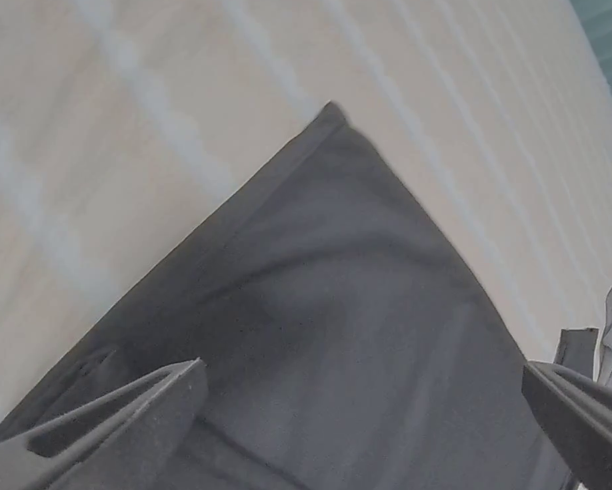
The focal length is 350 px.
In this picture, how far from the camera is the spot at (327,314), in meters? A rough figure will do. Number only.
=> 0.20
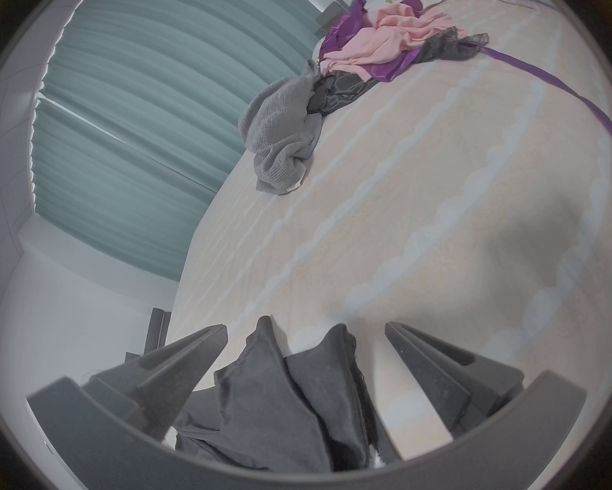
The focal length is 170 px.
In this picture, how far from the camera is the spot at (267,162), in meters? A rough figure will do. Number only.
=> 0.22
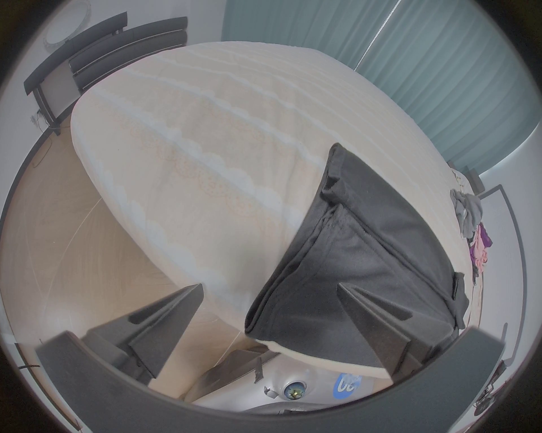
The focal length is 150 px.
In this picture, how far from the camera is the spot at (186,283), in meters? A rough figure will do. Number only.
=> 0.09
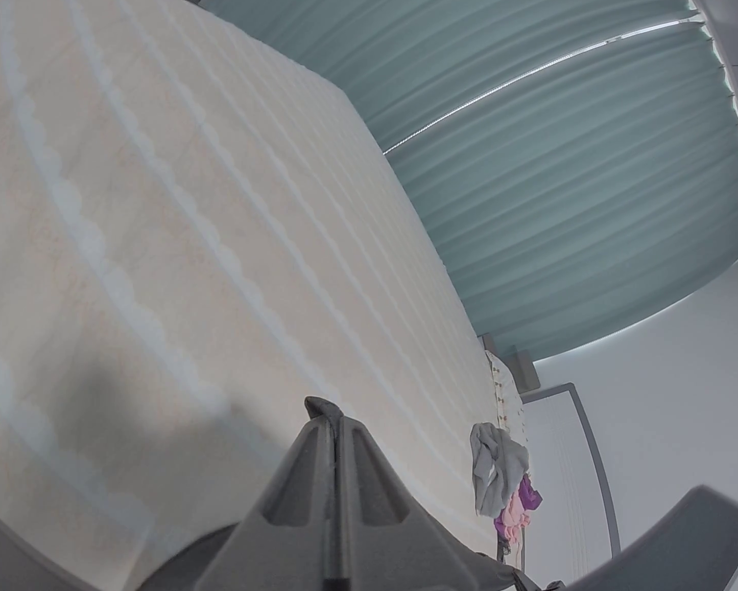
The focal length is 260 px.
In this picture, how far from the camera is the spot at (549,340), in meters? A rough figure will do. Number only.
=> 1.75
